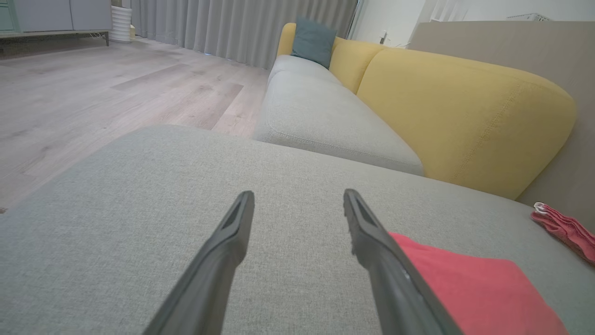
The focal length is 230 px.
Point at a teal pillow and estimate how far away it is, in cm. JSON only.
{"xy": [314, 36], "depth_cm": 247.5}
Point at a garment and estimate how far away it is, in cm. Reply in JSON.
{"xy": [490, 298], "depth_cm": 22.1}
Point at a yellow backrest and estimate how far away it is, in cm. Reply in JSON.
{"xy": [480, 115], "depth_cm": 63.6}
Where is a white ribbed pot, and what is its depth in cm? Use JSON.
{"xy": [121, 13], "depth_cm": 239.0}
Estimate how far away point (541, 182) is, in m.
0.698
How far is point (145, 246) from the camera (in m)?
0.215
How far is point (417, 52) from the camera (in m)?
1.125
